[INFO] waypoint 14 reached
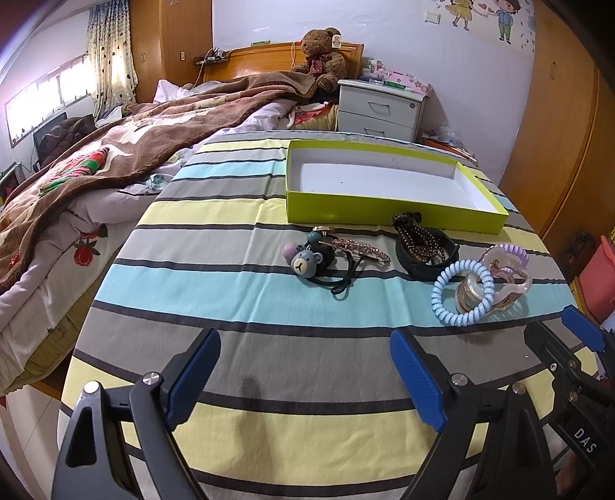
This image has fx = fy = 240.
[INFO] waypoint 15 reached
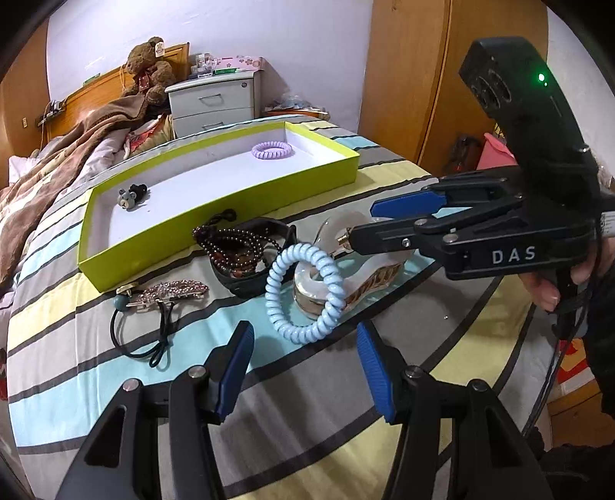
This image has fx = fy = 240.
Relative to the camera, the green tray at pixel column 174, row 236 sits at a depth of 15.3 cm.
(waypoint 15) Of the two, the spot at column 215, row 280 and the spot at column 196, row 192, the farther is the spot at column 196, row 192.
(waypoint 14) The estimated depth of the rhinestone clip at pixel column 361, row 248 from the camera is 19.8 cm.
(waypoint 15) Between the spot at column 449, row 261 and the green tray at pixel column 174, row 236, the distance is 16.9 cm.
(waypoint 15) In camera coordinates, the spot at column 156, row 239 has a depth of 14.4 cm.
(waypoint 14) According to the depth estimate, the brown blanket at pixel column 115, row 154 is 52.7 cm from the camera.
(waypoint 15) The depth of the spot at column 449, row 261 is 8.1 cm.
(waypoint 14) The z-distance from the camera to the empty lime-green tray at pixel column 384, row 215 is 21.2 cm.
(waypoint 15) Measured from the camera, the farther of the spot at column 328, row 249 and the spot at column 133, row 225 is the spot at column 133, row 225.
